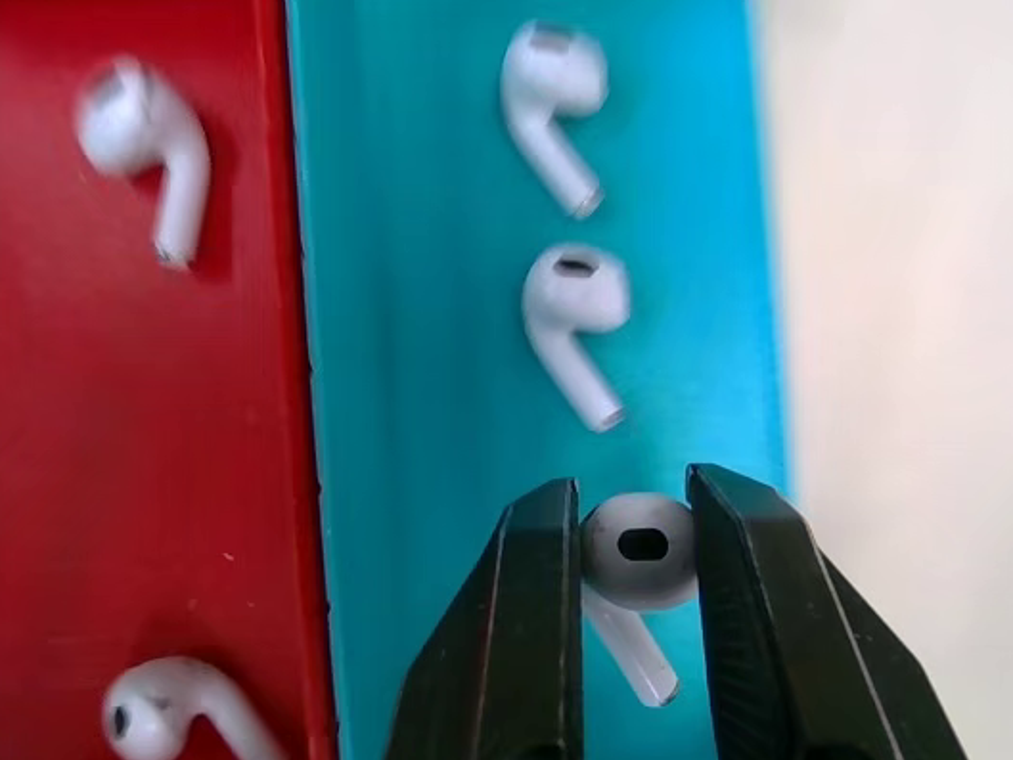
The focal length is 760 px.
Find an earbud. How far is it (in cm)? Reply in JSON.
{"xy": [133, 121], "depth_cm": 17.5}
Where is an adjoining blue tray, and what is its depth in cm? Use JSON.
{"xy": [443, 420], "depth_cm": 18.8}
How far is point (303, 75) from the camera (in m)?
0.141
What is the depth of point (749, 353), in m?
0.191
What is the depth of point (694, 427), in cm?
19.0
